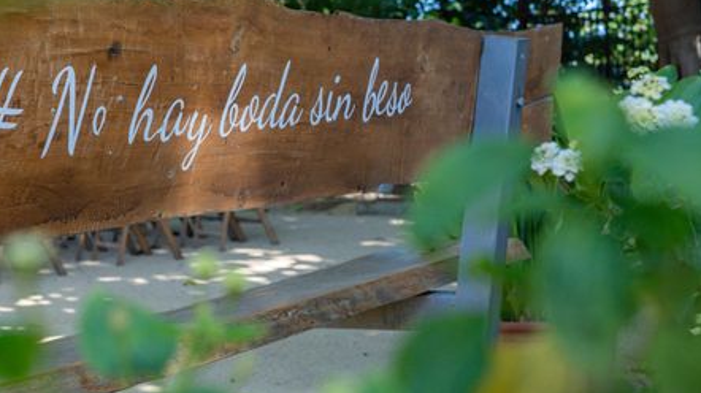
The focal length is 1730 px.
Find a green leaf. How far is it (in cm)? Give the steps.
Position in the image: (584, 287)
Edge pixels: (570, 213), (600, 368)
Size in pixels = √((600 − 570)² + (368 − 213)²) = 158 px
Real size ≈ 8.6 cm
Distance = focal length × real size / size in pixels = 1730 × 8.6 / 158 = 94.2 cm
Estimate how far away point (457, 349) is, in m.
0.95
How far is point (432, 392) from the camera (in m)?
0.95
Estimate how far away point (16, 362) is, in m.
0.94
